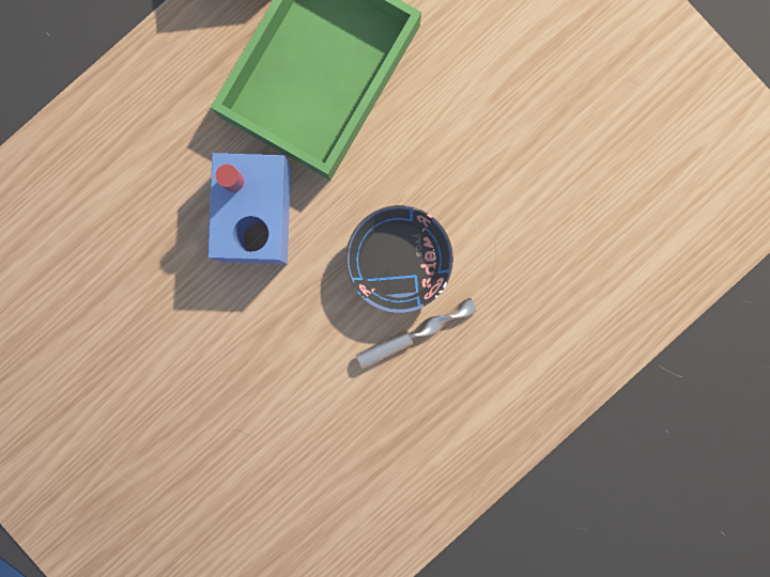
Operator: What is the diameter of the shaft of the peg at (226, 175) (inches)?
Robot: 0.6
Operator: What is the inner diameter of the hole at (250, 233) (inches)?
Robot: 1.0
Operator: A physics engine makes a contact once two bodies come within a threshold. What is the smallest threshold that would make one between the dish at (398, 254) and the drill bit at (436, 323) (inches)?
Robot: 0.6
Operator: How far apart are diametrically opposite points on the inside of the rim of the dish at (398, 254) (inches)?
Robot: 2.9
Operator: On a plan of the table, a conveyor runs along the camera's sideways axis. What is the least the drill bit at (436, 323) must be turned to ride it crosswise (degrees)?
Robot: 62
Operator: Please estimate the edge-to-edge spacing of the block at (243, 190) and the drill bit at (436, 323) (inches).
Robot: 3.3
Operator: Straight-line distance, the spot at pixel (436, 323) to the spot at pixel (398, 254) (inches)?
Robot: 2.3
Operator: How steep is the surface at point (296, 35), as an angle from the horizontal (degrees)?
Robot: 0
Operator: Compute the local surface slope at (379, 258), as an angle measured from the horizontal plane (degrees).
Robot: 0
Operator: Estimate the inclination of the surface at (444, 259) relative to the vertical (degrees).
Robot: 25
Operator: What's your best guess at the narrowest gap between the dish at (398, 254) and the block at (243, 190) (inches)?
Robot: 1.7
